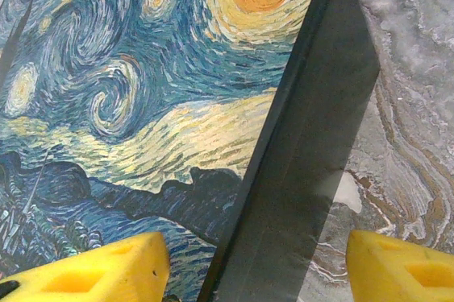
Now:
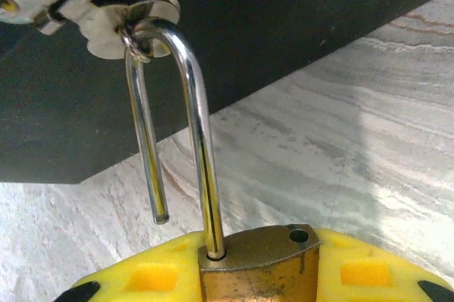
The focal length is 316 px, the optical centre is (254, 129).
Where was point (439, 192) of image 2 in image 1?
out of view
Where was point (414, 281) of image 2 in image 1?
on the gripper
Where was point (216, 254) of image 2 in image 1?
moved
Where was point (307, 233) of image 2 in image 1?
on the gripper
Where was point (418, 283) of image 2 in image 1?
on the gripper
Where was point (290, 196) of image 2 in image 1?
out of view
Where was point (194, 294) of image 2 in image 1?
on the gripper
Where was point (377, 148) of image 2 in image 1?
out of view
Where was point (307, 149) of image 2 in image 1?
out of view
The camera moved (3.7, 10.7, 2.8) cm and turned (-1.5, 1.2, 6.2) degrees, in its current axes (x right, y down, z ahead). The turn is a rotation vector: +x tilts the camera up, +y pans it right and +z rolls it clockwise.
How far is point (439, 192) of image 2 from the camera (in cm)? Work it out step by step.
In image 1: out of view, so can't triangulate
Depth: about 8.3 cm
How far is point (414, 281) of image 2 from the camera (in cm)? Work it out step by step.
In image 1: it moves with the camera, so can't triangulate
Depth: about 6.3 cm
